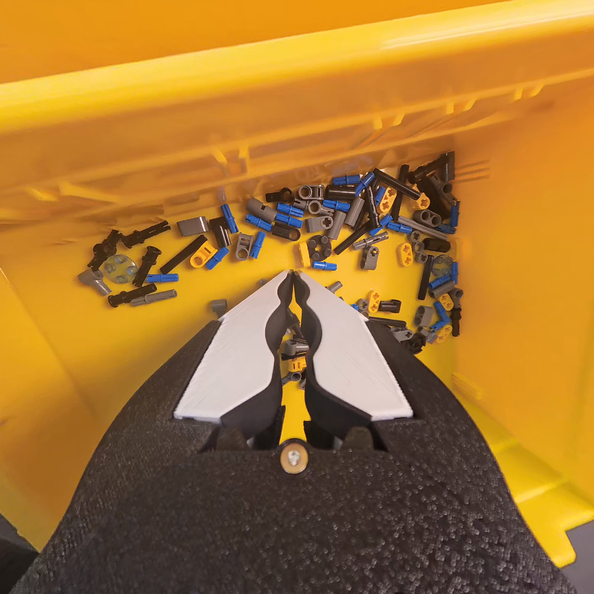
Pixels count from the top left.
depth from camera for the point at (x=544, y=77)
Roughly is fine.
3 in

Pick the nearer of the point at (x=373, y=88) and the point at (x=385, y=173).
The point at (x=373, y=88)

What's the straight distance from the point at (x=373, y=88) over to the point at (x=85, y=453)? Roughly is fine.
9 in

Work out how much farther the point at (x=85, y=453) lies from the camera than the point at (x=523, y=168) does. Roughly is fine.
1 in

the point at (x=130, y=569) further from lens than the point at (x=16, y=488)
No

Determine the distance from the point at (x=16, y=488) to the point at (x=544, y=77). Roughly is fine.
10 in

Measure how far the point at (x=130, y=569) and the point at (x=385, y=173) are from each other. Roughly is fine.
7 in

